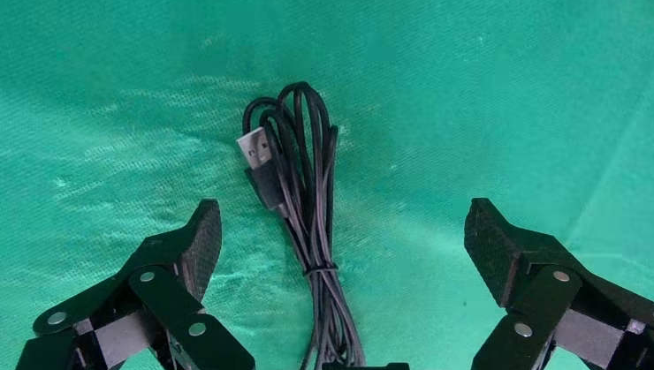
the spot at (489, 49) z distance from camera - 17.4 centimetres.
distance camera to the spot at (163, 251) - 11.0 centimetres.
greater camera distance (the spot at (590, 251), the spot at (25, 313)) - The spot at (590, 251).
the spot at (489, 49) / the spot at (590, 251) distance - 13.8 centimetres.
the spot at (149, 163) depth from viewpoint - 15.0 centimetres.
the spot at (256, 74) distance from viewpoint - 15.1 centimetres.
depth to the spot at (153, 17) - 13.7 centimetres.
